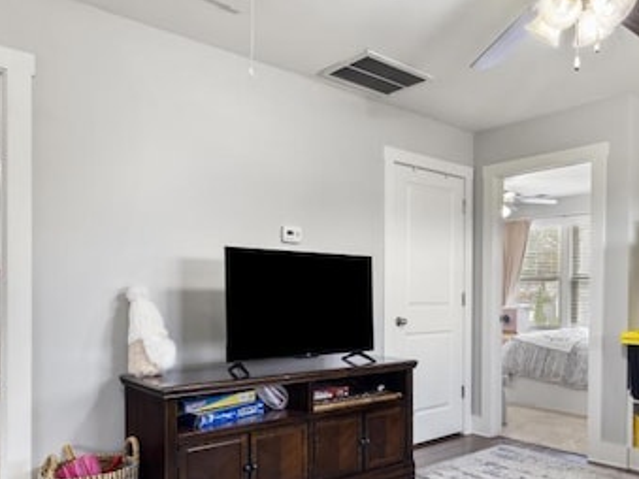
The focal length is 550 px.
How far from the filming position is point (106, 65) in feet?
9.23

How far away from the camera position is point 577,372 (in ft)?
15.8

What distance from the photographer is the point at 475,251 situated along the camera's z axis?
4.47 meters

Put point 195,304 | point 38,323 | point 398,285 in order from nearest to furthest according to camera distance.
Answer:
1. point 38,323
2. point 195,304
3. point 398,285

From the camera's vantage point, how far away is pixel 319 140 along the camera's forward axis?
11.9ft

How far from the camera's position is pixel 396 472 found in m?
3.00

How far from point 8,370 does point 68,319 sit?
0.32 meters

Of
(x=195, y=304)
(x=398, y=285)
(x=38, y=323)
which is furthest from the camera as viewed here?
(x=398, y=285)

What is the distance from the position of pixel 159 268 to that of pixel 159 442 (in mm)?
920

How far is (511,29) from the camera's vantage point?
2253mm

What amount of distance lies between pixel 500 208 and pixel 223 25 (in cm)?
259

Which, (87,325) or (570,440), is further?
(570,440)

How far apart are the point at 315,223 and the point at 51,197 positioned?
5.01ft

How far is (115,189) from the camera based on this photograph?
2.79 m

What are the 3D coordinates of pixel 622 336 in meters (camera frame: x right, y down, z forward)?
(1.97, 0.63, 3.41)

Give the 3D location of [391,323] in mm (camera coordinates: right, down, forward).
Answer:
(518, 608, 3887)

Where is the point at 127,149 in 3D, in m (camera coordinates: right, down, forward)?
(-0.94, -0.43, 2.84)

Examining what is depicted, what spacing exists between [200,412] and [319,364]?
0.98m

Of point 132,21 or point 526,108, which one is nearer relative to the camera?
point 132,21

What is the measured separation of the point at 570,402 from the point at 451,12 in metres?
3.80

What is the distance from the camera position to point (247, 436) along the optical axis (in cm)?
249

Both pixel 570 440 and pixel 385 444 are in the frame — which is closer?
pixel 385 444

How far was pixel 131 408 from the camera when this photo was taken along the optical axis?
2.58 meters
